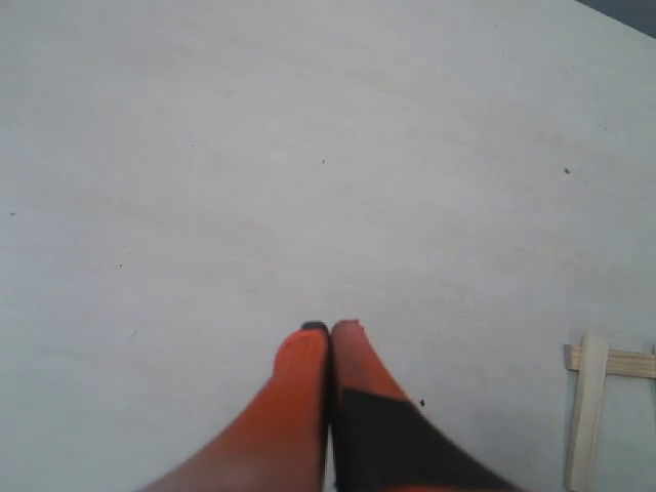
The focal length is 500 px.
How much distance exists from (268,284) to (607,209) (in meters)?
0.308

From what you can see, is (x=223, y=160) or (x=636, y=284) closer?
(x=223, y=160)

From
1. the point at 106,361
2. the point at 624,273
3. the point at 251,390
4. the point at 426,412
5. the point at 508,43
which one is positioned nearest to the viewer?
the point at 106,361

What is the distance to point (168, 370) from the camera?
0.292 meters

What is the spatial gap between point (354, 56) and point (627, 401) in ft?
1.112

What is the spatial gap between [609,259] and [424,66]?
22.3 centimetres

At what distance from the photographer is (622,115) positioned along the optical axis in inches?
18.98

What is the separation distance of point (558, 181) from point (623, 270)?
0.300 ft

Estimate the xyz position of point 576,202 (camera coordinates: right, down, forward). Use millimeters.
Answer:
(212, -18, 432)

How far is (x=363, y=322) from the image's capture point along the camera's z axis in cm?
33.9

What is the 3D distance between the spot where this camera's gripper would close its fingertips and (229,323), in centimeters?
20.3

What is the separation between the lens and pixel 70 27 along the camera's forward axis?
0.328 m

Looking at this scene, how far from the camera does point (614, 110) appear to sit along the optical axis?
1.576 feet

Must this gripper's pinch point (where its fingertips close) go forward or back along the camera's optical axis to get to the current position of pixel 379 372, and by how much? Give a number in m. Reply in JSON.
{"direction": "back", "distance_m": 0.028}

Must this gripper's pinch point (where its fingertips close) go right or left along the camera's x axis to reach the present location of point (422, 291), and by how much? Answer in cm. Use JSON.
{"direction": "right", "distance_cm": 6.7}

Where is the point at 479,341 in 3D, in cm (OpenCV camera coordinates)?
(10.9, 8.5, 36.4)

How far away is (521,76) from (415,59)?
10.6cm

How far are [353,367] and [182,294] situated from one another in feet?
0.763

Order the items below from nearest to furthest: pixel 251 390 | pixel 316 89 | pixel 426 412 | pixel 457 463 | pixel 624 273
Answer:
pixel 457 463 < pixel 251 390 < pixel 426 412 < pixel 316 89 < pixel 624 273

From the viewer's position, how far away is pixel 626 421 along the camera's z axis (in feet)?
1.262

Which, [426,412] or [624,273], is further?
[624,273]

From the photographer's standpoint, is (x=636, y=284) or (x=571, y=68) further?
(x=571, y=68)

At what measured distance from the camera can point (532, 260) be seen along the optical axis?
1.311ft

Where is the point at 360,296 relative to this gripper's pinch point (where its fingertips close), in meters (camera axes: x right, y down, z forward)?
(0.021, 0.018, 0.224)

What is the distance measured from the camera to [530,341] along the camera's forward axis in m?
0.378

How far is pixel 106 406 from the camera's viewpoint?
277 millimetres

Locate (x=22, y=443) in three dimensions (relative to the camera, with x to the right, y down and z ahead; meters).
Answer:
(-0.156, 0.113, 0.260)
